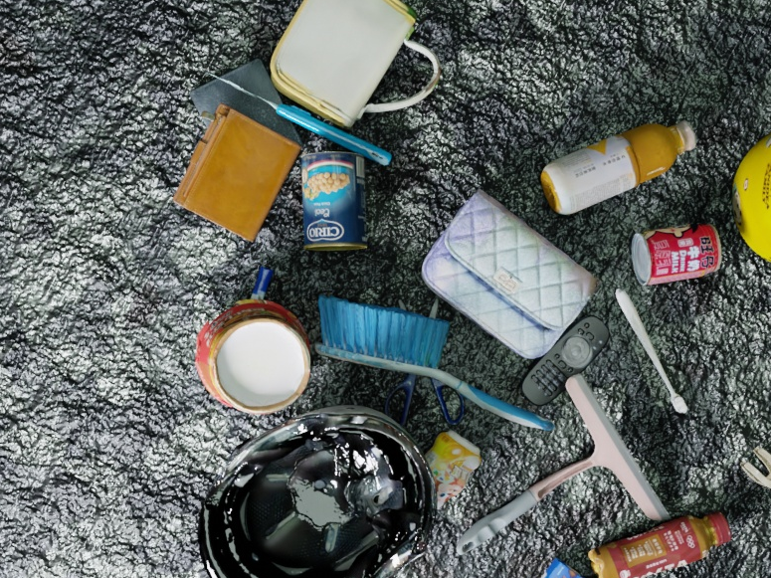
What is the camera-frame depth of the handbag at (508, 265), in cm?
110.5
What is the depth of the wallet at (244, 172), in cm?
107.4
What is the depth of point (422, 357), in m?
1.08
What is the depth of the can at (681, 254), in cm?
112.5
